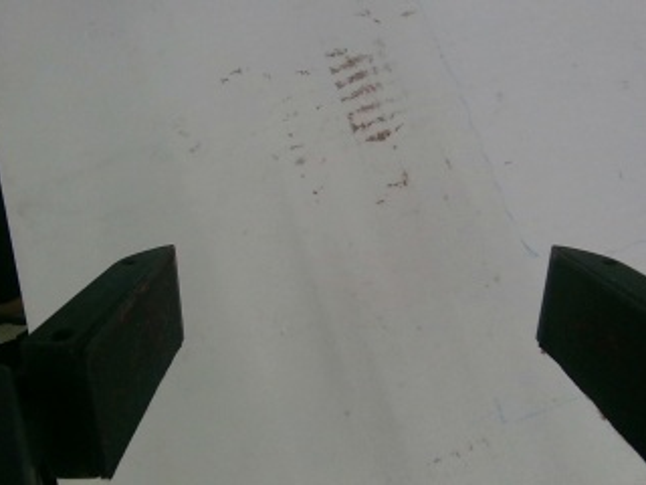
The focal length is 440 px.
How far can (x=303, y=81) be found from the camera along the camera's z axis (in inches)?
11.56

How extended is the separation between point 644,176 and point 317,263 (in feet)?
0.735

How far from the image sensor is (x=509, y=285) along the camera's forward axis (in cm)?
27.2

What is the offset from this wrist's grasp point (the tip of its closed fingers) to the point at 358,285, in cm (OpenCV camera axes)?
(1.4, 2.0, 15.7)

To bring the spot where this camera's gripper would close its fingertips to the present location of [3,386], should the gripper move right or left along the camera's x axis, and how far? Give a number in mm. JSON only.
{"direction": "left", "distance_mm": 51}

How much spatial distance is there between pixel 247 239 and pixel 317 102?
0.338 feet

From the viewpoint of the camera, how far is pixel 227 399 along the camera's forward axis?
0.832ft

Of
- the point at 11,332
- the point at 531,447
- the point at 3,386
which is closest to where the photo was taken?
the point at 3,386

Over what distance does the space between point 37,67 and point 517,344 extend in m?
0.358

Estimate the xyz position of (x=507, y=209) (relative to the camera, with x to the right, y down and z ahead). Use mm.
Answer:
(118, -21, 282)

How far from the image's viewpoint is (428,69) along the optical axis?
29.9cm

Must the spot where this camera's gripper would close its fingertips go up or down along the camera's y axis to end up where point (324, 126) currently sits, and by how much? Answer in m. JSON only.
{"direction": "up", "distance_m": 0.083}

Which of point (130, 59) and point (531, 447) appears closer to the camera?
point (531, 447)

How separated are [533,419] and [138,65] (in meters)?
0.335

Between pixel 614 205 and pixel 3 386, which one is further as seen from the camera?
pixel 614 205

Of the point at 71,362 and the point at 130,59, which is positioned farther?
the point at 130,59

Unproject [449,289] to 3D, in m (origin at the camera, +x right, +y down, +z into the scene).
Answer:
(0.077, 0.029, 0.270)

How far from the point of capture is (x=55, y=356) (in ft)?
0.197

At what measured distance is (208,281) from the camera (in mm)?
266

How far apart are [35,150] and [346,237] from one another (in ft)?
0.680

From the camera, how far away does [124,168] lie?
0.278 meters

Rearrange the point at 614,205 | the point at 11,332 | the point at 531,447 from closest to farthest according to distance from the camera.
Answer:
the point at 531,447 < the point at 614,205 < the point at 11,332

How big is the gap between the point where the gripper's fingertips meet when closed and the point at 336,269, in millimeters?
158

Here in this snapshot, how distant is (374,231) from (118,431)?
8.61 inches

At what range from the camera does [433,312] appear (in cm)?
26.8

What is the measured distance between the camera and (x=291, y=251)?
27.2cm

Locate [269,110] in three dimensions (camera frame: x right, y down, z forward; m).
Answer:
(-0.035, -0.087, 0.289)
